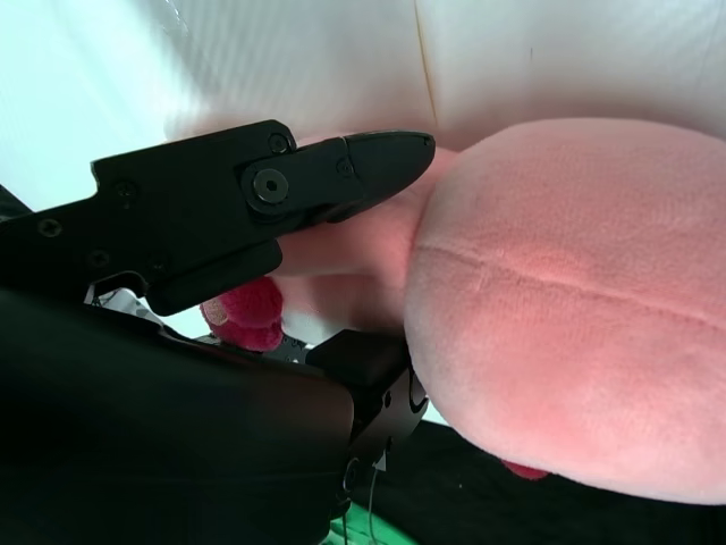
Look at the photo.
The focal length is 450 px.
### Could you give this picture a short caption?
Robot gripper beside a soft plush

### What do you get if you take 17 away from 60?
43

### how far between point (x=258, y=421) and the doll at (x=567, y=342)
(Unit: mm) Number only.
62

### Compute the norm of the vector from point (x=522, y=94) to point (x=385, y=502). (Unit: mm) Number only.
721

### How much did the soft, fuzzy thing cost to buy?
I can't tell its price from a photo.

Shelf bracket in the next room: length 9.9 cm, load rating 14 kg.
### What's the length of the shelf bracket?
The shelf bracket is 9.9 cm long.

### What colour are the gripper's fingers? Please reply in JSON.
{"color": "black"}

